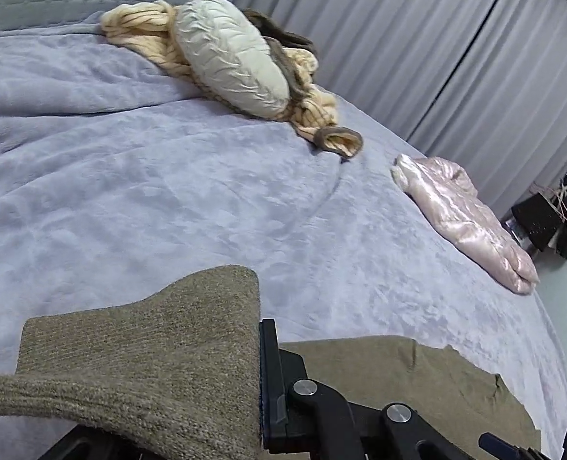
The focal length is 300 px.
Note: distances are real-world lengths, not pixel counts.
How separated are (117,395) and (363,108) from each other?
1831 millimetres

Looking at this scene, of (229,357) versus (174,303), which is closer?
(229,357)

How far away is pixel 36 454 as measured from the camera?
88 millimetres

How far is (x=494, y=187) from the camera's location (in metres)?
1.572

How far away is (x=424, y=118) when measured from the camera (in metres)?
1.553

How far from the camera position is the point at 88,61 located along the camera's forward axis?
1.350ft

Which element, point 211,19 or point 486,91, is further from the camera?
point 486,91

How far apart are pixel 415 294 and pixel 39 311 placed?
44.9 centimetres

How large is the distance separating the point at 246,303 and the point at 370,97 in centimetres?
176.8

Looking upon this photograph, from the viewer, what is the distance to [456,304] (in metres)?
0.447

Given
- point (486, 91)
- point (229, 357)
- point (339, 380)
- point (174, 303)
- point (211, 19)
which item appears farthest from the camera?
point (486, 91)

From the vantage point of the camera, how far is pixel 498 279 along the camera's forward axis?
66.3 centimetres

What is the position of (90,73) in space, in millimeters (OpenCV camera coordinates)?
(-336, -294, 401)

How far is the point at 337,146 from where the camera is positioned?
2.139ft

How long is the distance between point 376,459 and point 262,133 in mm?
576

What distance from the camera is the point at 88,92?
0.368 m

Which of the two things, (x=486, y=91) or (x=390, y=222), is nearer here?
(x=390, y=222)

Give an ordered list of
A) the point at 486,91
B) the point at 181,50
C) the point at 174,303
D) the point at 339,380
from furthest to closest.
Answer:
the point at 486,91 → the point at 181,50 → the point at 339,380 → the point at 174,303

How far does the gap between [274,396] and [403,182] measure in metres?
0.821

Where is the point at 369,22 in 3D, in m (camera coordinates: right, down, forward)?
(0.527, -1.203, 1.374)

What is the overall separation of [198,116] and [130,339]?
51.3 cm

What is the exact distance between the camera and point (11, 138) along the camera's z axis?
0.768 feet

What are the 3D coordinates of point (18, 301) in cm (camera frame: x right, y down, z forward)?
(-19.2, 4.9, 14.8)
